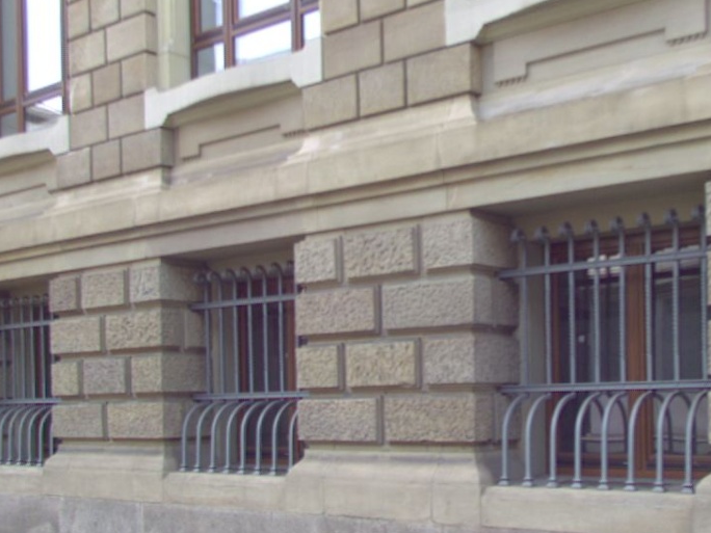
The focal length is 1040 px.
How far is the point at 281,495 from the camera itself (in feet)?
25.4

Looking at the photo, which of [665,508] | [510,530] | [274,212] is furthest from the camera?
[274,212]

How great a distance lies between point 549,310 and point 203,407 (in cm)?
366

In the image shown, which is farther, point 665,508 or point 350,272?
point 350,272

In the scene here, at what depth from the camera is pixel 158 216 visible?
350 inches

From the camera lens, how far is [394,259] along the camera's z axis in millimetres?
7320

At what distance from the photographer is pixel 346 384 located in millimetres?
7531

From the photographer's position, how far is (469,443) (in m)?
6.87

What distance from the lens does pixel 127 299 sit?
9.27 metres

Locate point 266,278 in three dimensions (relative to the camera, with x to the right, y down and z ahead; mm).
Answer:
(-774, 120, 9196)

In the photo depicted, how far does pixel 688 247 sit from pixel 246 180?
3517 mm

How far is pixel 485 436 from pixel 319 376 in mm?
1459

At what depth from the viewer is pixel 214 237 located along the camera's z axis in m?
8.55

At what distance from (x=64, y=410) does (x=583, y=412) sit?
4.86 m

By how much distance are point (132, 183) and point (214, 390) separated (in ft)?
6.22

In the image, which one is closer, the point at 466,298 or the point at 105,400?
the point at 466,298

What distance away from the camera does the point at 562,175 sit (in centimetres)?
651

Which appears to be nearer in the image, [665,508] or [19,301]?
[665,508]

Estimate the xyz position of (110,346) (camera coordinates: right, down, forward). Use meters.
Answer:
(-2.17, 0.70, 9.30)

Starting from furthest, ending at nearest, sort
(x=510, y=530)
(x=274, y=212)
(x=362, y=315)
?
(x=274, y=212) → (x=362, y=315) → (x=510, y=530)

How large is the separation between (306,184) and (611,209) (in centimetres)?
226

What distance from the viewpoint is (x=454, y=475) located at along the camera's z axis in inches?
266

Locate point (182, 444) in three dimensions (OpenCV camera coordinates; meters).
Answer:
(-1.51, 1.51, 9.01)
